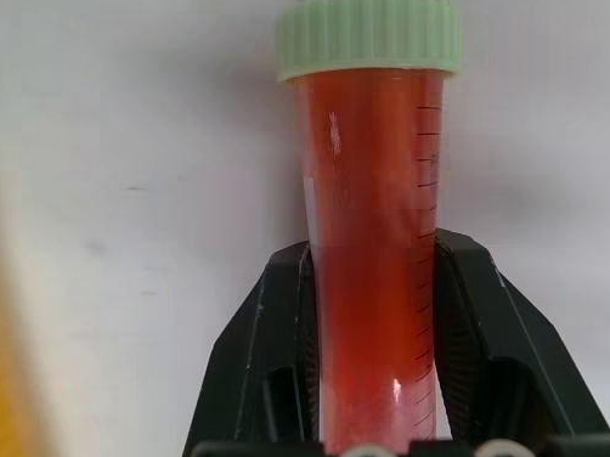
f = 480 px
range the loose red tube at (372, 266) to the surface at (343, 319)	0.5 inches
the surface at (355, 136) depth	3.0 inches
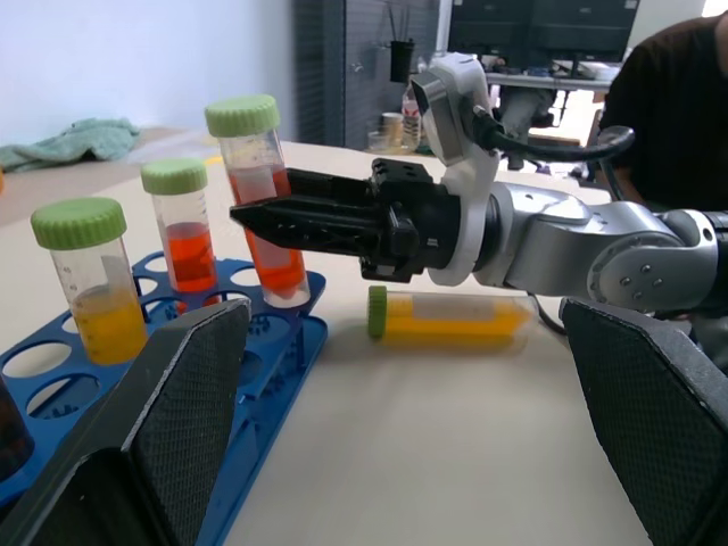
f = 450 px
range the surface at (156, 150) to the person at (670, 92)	39.7 inches
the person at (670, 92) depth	36.2 inches
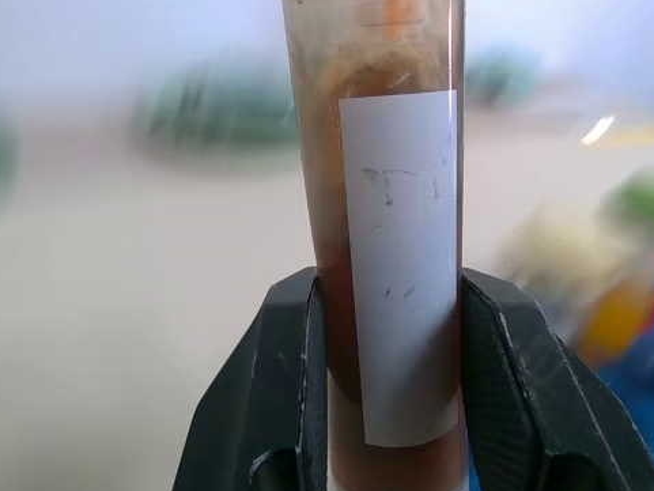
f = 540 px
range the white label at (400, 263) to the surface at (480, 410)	0.9 inches
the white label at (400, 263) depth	3.0 inches
